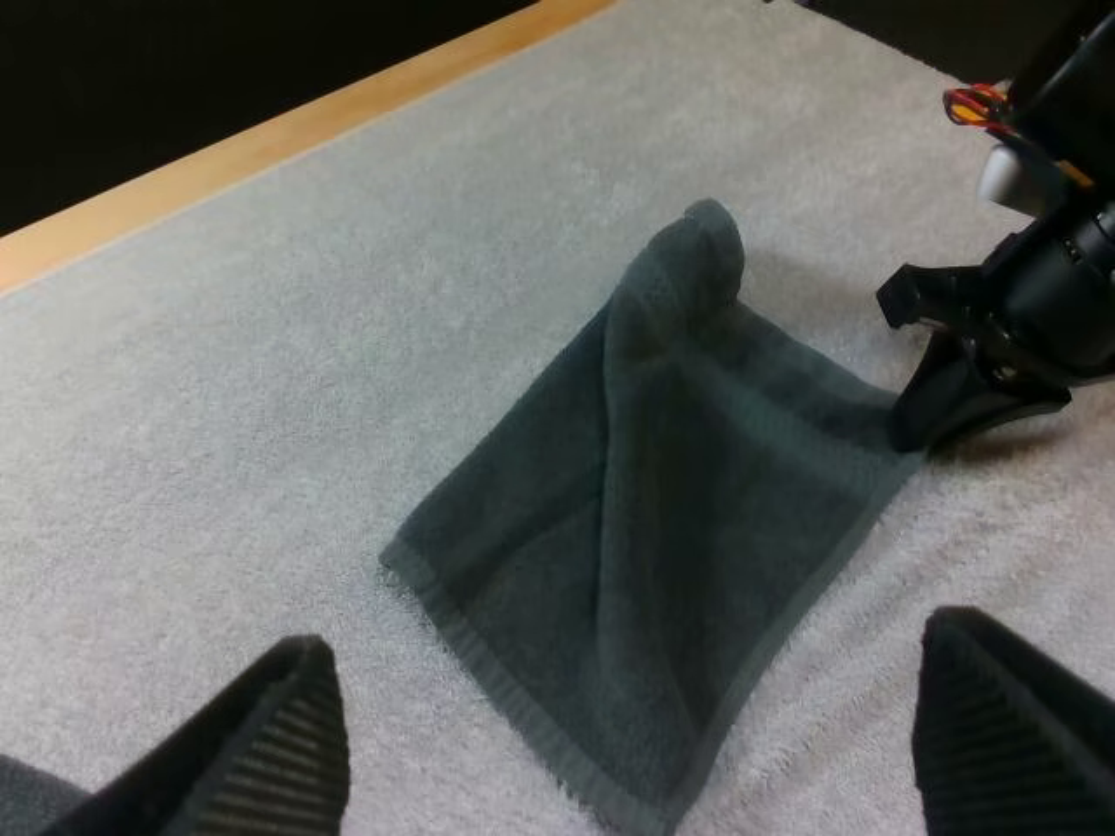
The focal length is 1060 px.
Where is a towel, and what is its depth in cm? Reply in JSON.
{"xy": [621, 556], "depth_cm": 47.3}
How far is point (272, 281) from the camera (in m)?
0.611
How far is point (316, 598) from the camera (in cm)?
47.2
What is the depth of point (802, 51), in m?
0.737
